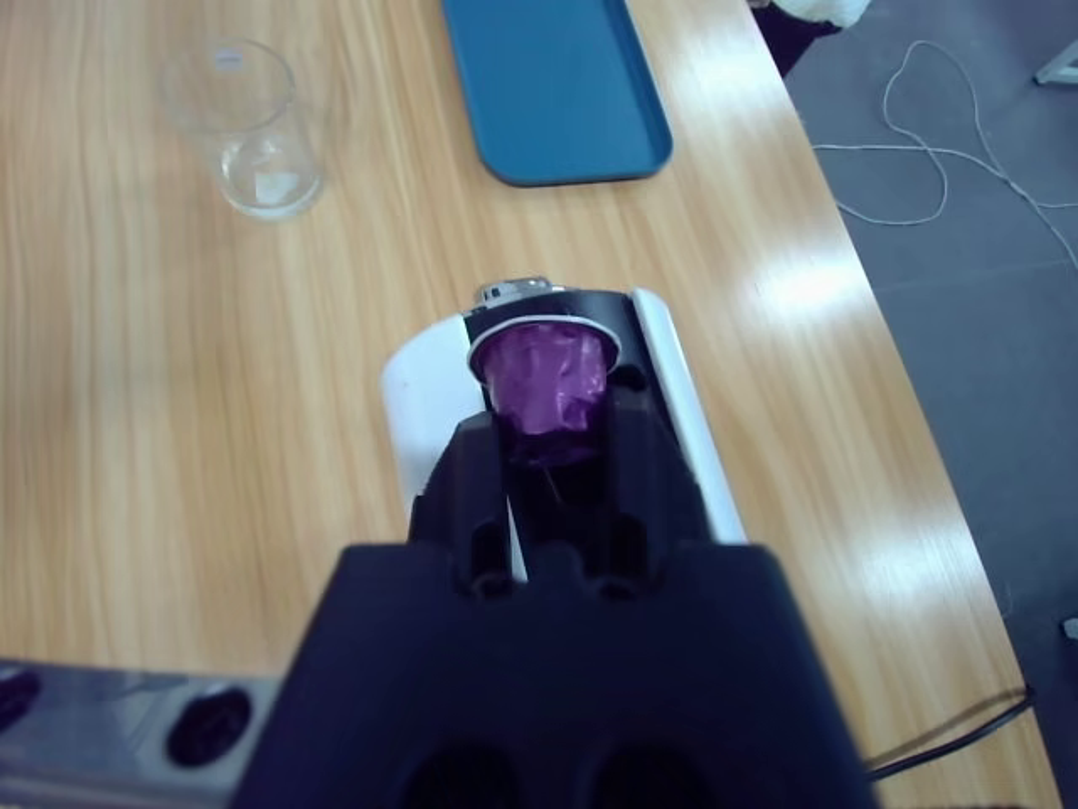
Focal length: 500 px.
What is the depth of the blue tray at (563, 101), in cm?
44.7
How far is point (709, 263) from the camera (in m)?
0.418
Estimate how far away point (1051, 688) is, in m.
1.261
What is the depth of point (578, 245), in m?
0.399
